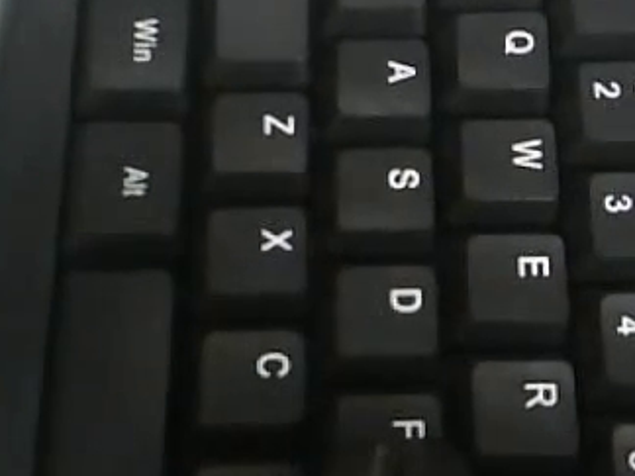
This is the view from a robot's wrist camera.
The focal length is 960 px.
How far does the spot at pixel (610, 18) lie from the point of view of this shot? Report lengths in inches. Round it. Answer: The depth is 6 in.
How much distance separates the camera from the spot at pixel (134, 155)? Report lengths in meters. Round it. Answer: 0.15 m from the camera.
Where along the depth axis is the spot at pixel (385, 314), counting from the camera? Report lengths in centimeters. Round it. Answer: The spot at pixel (385, 314) sits about 14 cm away.
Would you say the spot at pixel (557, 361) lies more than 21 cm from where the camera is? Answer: No.
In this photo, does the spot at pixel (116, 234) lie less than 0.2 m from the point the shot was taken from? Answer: Yes.
